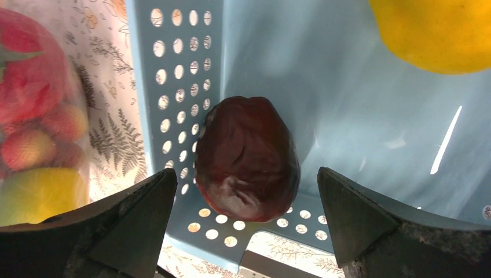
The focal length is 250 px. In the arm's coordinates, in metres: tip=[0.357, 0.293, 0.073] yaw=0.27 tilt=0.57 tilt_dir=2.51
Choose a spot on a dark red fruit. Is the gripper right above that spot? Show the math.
Dark red fruit: pixel (246, 163)
Where the gripper would land: (246, 172)
Error right in the image ~ -0.001 m
Error up in the image ~ 0.005 m
Image right, in the arm's axes = (cos(yaw), sin(yaw)) = (cos(0.27), sin(0.27)) = (0.964, 0.267)
Image up, in the arm's axes = (-sin(yaw), cos(yaw)) = (-0.267, 0.964)
Move = error right * image right + error up * image up = -0.001 * (0.964, 0.267) + 0.005 * (-0.267, 0.964) = (-0.002, 0.005) m
Goal = tip + move = (0.357, 0.293) + (-0.002, 0.005) = (0.355, 0.298) m
Length of the move = sqrt((-0.002)**2 + 0.005**2) = 0.005 m
Lined up (within 0.02 m)? 0.005 < 0.02, so yes
